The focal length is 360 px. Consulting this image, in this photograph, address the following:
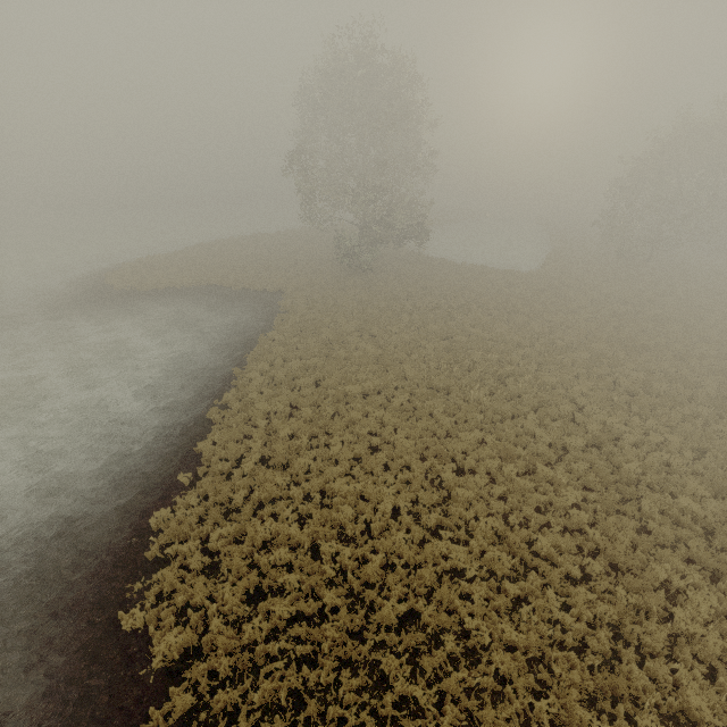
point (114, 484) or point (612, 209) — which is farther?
point (612, 209)

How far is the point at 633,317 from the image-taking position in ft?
85.0

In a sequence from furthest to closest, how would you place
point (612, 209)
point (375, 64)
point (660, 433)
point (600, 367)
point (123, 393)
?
point (612, 209) → point (375, 64) → point (600, 367) → point (123, 393) → point (660, 433)

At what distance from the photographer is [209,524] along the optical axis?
445 inches

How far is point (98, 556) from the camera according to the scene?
10562mm

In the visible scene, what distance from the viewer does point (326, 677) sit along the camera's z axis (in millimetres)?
8180

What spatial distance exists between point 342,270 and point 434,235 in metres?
24.8

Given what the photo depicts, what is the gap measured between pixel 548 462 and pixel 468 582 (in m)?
6.22

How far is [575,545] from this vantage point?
10891 millimetres

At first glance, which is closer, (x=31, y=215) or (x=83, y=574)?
(x=83, y=574)

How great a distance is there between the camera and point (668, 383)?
18.9 m

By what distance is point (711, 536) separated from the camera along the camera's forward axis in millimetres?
11430

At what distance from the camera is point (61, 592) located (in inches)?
382

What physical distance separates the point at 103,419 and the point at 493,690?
17.1 metres

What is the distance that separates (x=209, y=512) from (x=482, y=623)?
849cm

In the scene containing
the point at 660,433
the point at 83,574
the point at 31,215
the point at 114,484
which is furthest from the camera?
the point at 31,215

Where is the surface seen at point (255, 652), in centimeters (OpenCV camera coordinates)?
(-247, 659, 828)

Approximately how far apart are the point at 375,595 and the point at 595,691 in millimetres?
5189

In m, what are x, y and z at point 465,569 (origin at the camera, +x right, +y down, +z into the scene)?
(2.90, 5.88, 10.37)

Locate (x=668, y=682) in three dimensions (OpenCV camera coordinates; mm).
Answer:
(6765, 7067, 8062)

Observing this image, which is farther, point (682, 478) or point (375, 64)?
point (375, 64)

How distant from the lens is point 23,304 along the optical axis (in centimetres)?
2720
